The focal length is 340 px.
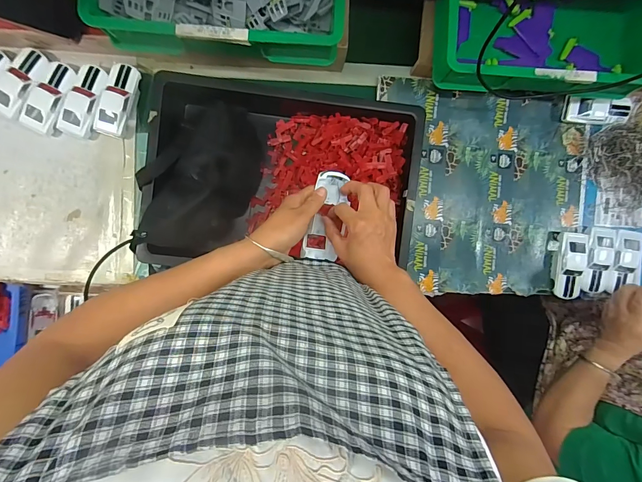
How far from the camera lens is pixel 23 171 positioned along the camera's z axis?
2.096ft

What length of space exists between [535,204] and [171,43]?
2.359ft

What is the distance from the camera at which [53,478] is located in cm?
14.4

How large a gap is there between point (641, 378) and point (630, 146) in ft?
1.456

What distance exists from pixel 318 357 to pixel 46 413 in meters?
0.151

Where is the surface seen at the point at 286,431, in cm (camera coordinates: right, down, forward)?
(-1.5, 8.4, 14.9)

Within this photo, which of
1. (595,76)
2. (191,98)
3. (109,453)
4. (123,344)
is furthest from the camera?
(191,98)

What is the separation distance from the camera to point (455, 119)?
65.6cm

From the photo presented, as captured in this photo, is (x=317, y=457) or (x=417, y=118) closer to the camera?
(x=317, y=457)

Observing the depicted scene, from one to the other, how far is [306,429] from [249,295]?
14.4 centimetres

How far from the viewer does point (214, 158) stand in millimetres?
546

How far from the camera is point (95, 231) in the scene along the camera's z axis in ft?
2.120

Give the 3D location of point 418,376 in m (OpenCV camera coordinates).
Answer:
(0.064, 0.089, 0.221)

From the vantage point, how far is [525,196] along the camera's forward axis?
2.215 ft

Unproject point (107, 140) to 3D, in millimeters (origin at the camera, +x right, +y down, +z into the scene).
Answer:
(-399, -188, 636)

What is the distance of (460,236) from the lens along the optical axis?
0.675 metres

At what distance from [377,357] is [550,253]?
0.628 meters

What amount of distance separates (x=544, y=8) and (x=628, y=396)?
714mm

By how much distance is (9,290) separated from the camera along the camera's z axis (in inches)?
33.32

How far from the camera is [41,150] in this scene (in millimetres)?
633

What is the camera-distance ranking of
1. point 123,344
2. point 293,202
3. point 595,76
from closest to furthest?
1. point 123,344
2. point 293,202
3. point 595,76

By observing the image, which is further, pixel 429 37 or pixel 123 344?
pixel 429 37
